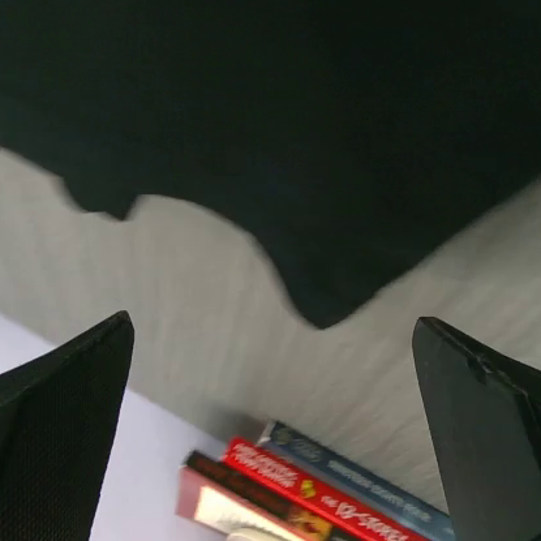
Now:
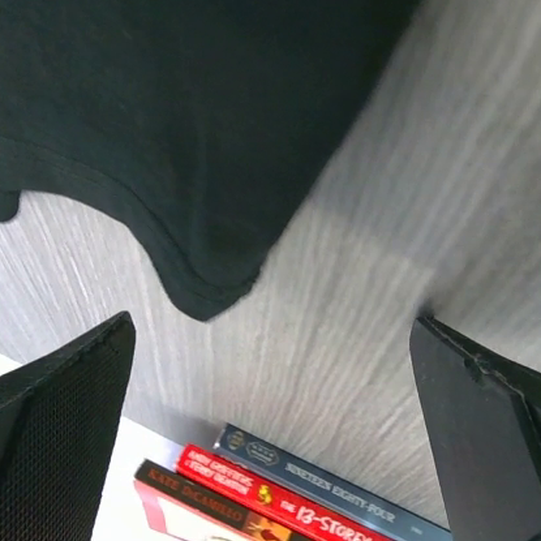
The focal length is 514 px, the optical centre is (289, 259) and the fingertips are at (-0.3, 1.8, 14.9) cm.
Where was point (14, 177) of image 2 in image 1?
[153, 184]
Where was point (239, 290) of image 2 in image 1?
[359, 304]
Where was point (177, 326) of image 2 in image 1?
[258, 327]
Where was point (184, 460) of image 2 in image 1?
[230, 452]
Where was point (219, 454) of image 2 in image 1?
[266, 448]
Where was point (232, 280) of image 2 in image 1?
[358, 296]
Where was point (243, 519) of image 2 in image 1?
[285, 511]
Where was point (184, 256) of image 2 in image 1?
[316, 269]
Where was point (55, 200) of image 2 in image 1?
[178, 205]
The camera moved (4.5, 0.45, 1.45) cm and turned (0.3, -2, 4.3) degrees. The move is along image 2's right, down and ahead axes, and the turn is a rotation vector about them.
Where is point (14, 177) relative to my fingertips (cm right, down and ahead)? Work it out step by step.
In image 1: (153, 184)
Lens distortion: small
Corrected for the turn = (153, 184) rotated by (-0.3, 2, -4.3) degrees = (167, 197)
Disparity in x = 167 − 14 = 153 px
Pixels from centre = 167 − 289 = -122 px
Depth = (focal length × move right − pixels from centre × move ahead) / disparity = (514 × 4.5 − (-122) × 1.45) / 153 = (2313 − (-176.9)) / 153 = 2489.9 / 153 = 16.3 cm
Right of the camera = (x − centre x) × depth / focal length = (14 − 289) × 16.3 / 514 = -8.7 cm
Down from the camera = (y − centre y) × depth / focal length = (177 − 259) × 16.3 / 514 = -2.6 cm
From the fingertips = (right, down, depth) − fingertips = (-8.7, -2.6, 16.3) − (-0.3, 1.8, 14.9) = (-8.4, -4.4, 1.4) cm
Between the fingers? no
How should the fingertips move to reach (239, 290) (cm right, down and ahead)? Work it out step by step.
In image 1: (359, 304)
Lens distortion: small
Corrected for the turn = (359, 304) rotated by (-0.3, 2, -4.3) degrees = (381, 301)
Disparity in x = 381 − 239 = 142 px
Pixels from centre = 381 − 289 = 92 px
Depth = (focal length × move right − pixels from centre × move ahead) / disparity = (514 × 4.5 − 92 × 1.45) / 142 = (2313 − 133.4) / 142 = 2179.6 / 142 = 15.3 cm
Right of the camera = (x − centre x) × depth / focal length = (239 − 289) × 15.3 / 514 = -1.5 cm
Down from the camera = (y − centre y) × depth / focal length = (290 − 259) × 15.3 / 514 = 0.9 cm
From the fingertips = (right, down, depth) − fingertips = (-1.5, 0.9, 15.3) − (-0.3, 1.8, 14.9) = (-1.2, -0.9, 0.4) cm
Between the fingers? maybe
